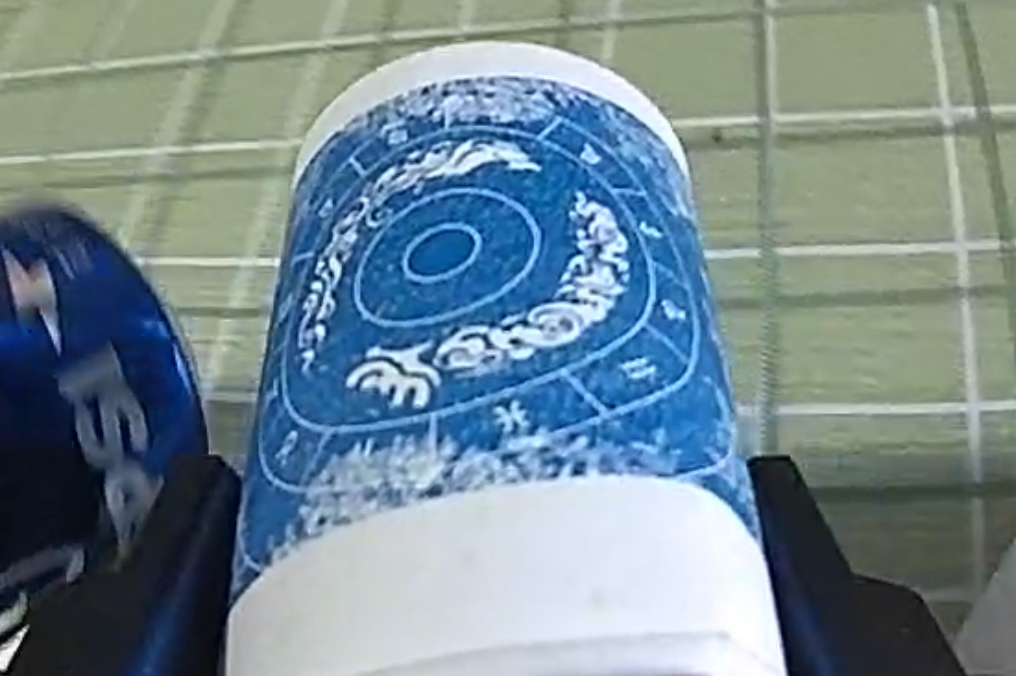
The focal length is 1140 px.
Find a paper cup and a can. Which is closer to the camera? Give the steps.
Paper cup: at (501, 597), depth ≈ 7.9 cm
Can: at (39, 305), depth ≈ 16.5 cm
Comparison: 7.9 < 16.5
Closer: paper cup
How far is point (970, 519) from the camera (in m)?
0.17
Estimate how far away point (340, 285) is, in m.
0.11
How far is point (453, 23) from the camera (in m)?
0.27
